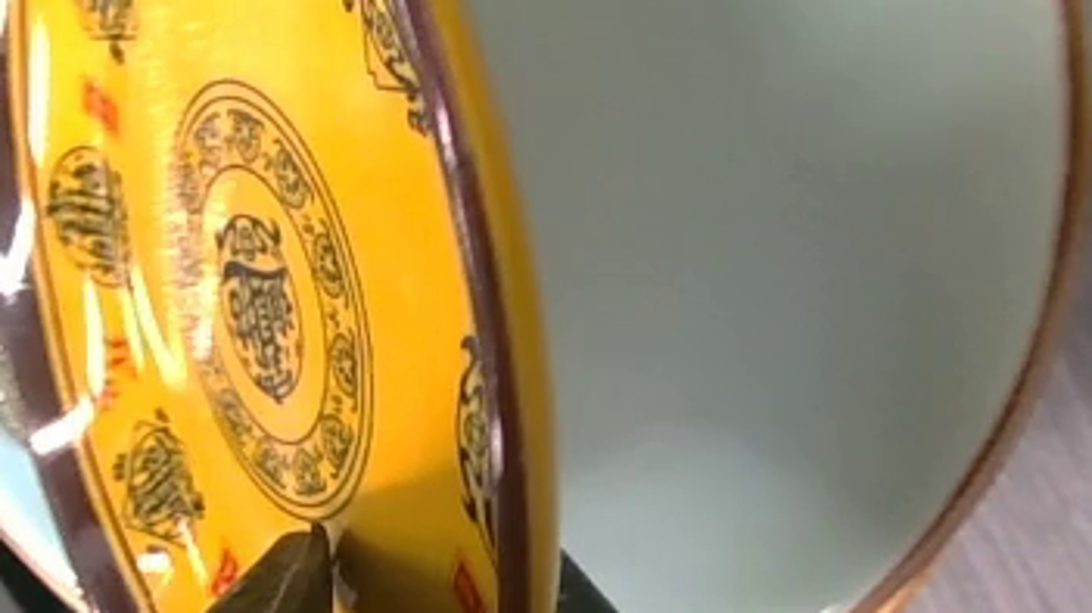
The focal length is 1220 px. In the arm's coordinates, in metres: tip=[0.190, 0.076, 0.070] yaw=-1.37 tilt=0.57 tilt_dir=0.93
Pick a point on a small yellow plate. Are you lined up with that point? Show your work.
Small yellow plate: pixel (238, 150)
Going straight down, the gripper lands at: (417, 568)
Offset right in the image ≈ -0.031 m
Offset up in the image ≈ 0.045 m
Image right, in the arm's axes = (cos(yaw), sin(yaw)) = (cos(-1.37), sin(-1.37)) = (0.199, -0.980)
Image up, in the arm's axes = (-sin(yaw), cos(yaw)) = (0.980, 0.199)
Move = offset right × image right + offset up × image up = -0.031 × (0.199, -0.980) + 0.045 × (0.980, 0.199) = (0.038, 0.039) m
Target = tip + move = (0.190, 0.076) + (0.038, 0.039) = (0.228, 0.115) m
Length of the move = √(0.038² + 0.039²) = 0.054 m
Lined up (within 0.02 m)? 0.054 ≥ 0.02, so no
